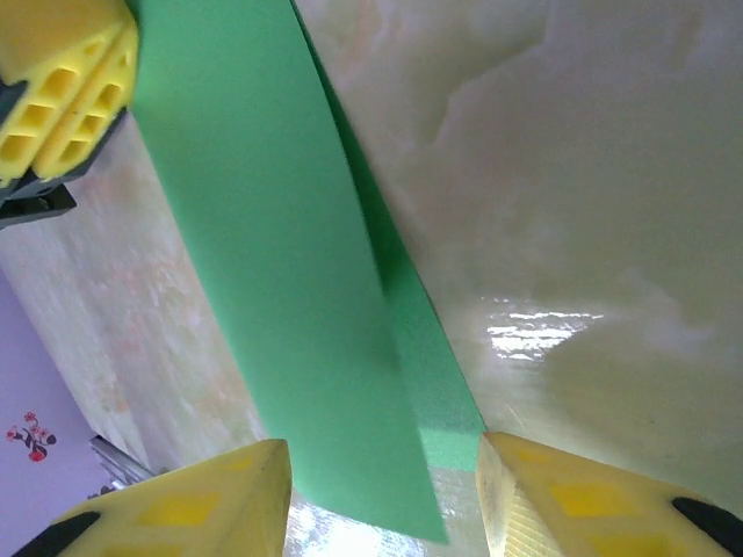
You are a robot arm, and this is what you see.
(1) If the gripper moves 3.3 centimeters in the direction it points, is it still short of the green paper near (x=233, y=110), or not?
Solution: yes
(2) Where is the green paper near (x=233, y=110) left-right relative to the gripper fingers, and how far? Answer in cm. Use a full sentence.
Solution: Relative to the jaws, the side-to-side position of the green paper near (x=233, y=110) is 4.2 centimeters to the left.
(3) Relative to the claw's center line in the wrist camera, how far up or down is the green paper near (x=233, y=110)? Answer in cm. Use a full sentence.
Solution: Viewed through the wrist-mounted camera, the green paper near (x=233, y=110) is displaced vertically from the gripper's boresight by 6.2 centimeters up.
